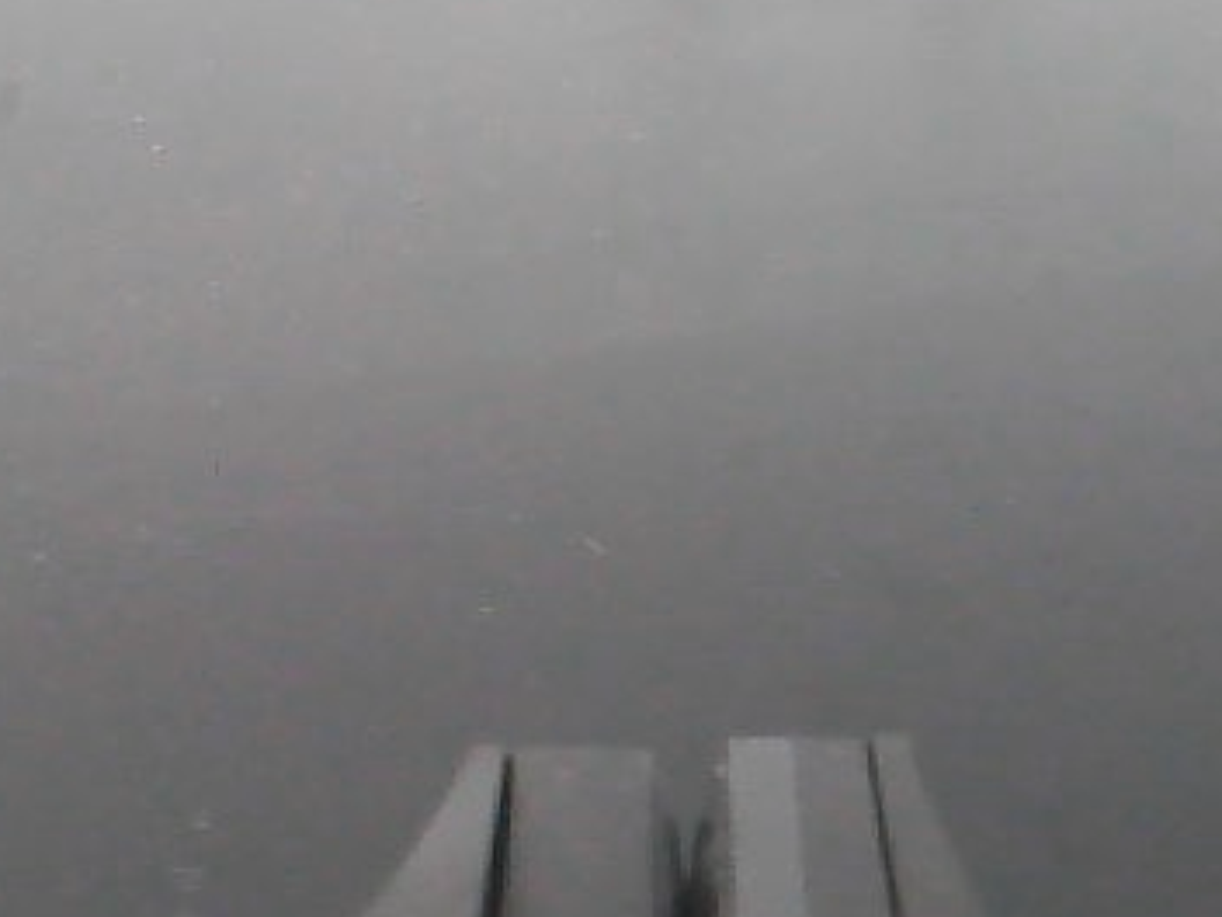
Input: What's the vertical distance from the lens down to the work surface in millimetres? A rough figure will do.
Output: 223 mm
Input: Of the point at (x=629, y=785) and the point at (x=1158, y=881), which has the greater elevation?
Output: The point at (x=629, y=785)
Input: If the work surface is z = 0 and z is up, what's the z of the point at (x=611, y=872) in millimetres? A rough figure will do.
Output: 142 mm
